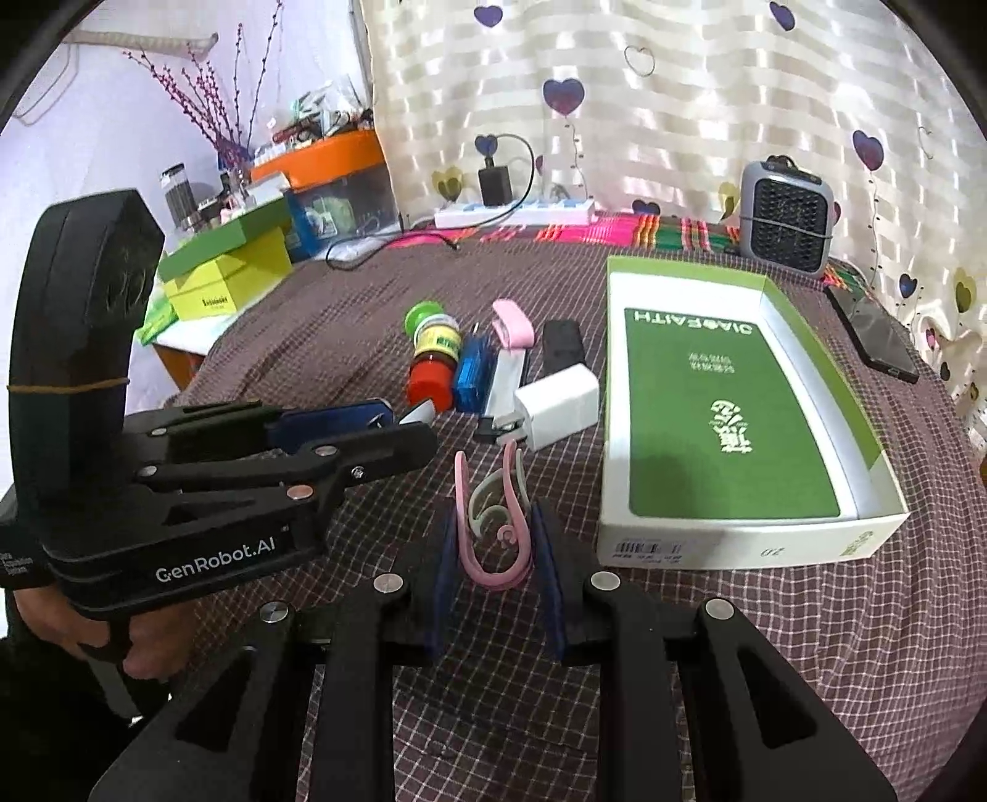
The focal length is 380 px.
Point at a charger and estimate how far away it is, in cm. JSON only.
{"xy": [560, 405], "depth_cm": 18.0}
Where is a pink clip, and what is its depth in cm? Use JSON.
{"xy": [516, 332], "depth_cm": 25.1}
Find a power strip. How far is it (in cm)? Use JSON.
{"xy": [532, 213], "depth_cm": 50.8}
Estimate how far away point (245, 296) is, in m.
0.486
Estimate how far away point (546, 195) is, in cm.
55.6
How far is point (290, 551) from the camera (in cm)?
8.0
